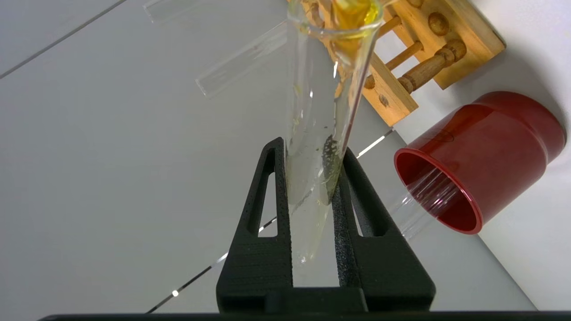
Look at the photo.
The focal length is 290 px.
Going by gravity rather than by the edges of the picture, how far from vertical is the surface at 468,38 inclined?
about 84°
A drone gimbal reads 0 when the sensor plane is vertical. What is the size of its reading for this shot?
about 5°
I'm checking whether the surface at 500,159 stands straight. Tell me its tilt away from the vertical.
about 3°
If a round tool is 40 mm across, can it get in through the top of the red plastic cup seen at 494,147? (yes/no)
yes
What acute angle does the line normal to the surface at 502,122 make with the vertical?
about 89°
